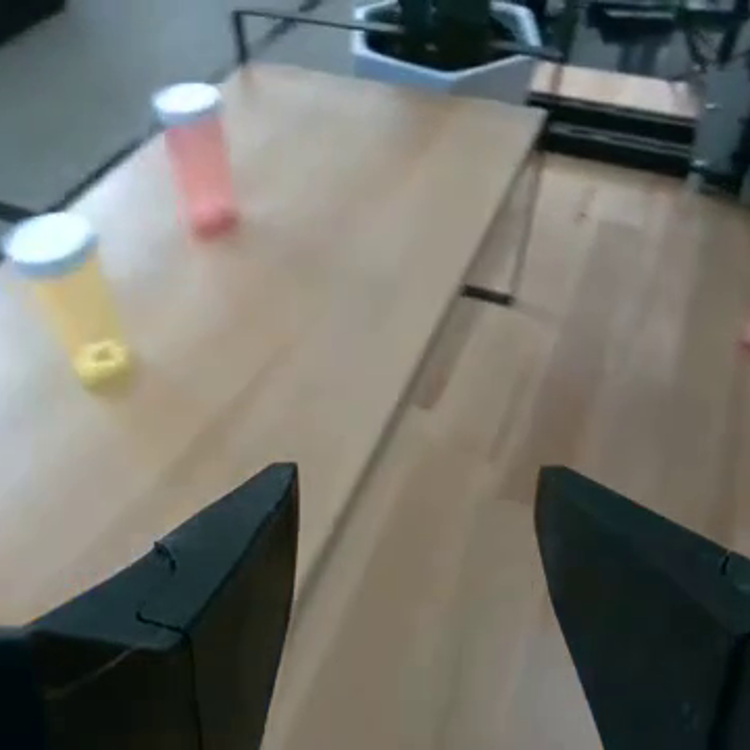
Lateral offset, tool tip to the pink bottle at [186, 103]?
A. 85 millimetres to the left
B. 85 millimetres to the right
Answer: A
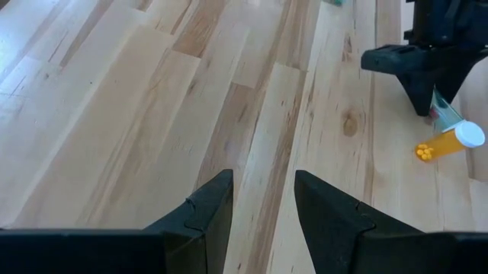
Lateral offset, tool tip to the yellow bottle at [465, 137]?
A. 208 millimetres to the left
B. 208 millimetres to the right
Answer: B
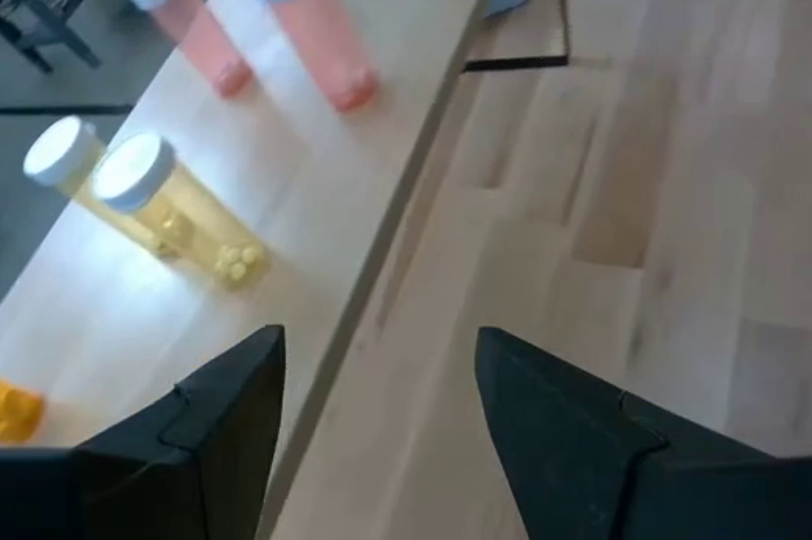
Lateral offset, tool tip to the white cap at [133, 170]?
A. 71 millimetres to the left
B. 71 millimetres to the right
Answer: A
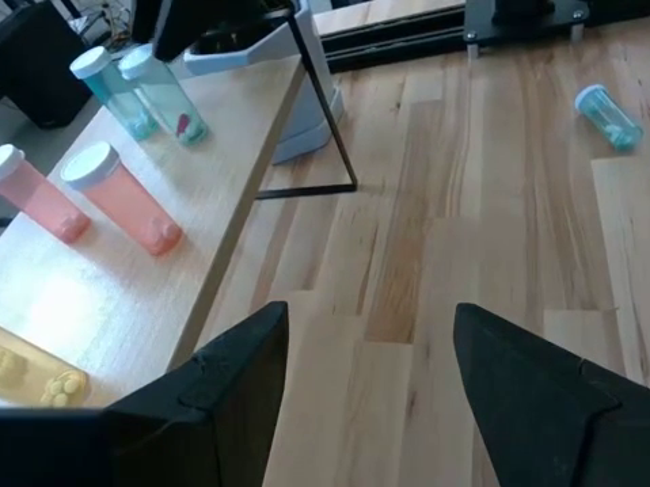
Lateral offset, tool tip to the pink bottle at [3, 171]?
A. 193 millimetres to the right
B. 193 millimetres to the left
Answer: B
